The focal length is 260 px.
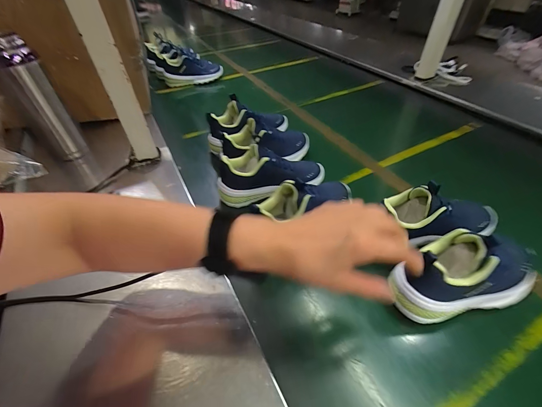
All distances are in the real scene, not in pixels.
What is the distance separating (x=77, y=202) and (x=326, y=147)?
1.650ft

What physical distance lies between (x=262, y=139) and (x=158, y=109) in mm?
670

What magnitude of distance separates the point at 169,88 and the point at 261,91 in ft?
1.109

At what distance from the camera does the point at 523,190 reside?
65.7cm

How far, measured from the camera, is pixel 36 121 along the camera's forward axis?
1.625ft

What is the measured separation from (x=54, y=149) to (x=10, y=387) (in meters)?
0.433

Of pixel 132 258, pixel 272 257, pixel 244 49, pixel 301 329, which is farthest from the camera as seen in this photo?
pixel 244 49

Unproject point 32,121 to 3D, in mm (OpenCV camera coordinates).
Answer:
(-461, -157, 501)

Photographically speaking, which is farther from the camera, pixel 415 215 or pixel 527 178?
pixel 527 178

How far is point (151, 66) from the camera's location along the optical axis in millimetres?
964

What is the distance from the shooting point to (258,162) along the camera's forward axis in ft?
1.452

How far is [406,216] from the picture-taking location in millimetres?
386

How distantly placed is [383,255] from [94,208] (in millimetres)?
261

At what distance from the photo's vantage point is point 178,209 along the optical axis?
0.813 ft

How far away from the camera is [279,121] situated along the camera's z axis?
2.121 ft

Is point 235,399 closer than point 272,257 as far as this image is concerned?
No

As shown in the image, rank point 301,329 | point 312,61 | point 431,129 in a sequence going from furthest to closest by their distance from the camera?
point 312,61, point 431,129, point 301,329

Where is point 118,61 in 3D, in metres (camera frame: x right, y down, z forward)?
(-0.239, -0.221, 0.404)

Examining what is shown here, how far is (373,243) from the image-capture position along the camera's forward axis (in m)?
0.218

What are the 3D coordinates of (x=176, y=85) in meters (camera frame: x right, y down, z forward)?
(-0.332, -0.413, 0.906)

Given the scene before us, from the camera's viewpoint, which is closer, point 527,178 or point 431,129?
point 527,178

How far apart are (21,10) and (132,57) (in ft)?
0.629

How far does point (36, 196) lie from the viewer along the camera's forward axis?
0.232 meters
